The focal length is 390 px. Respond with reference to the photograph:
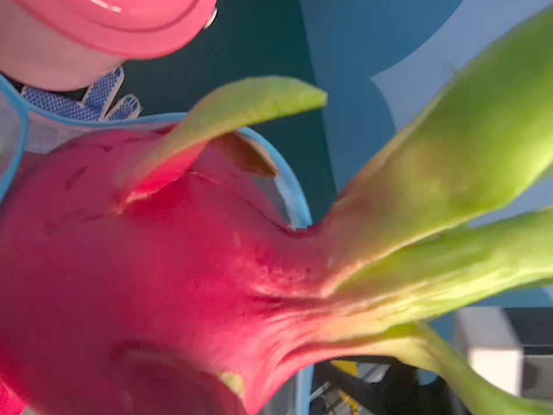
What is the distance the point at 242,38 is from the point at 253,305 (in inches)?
21.88

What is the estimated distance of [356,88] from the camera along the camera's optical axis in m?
0.701

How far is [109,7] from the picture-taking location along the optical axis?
0.257 meters

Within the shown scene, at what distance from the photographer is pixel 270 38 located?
638 mm

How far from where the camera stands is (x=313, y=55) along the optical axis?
2.391 feet

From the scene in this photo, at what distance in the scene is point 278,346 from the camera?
0.110 m

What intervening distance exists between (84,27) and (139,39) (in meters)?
0.038

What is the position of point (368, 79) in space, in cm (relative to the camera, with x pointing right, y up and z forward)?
(15.3, 20.3, 68.6)

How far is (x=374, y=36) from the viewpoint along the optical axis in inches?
26.25

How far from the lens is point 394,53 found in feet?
2.145

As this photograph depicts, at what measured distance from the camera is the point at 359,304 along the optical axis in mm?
107

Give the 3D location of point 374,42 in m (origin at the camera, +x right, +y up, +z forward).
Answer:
(0.158, 0.256, 0.669)

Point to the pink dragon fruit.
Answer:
(119, 291)
